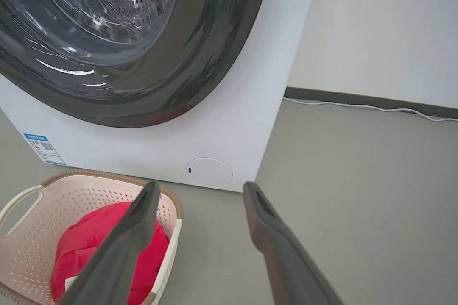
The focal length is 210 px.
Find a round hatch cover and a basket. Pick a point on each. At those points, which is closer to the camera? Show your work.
Round hatch cover: at (209, 172), depth ≈ 54.0 cm
Basket: at (37, 237), depth ≈ 40.4 cm
Comparison: 40.4 < 54.0
Answer: basket
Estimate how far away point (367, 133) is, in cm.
83.4
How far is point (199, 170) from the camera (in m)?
0.541
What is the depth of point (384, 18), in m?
0.714
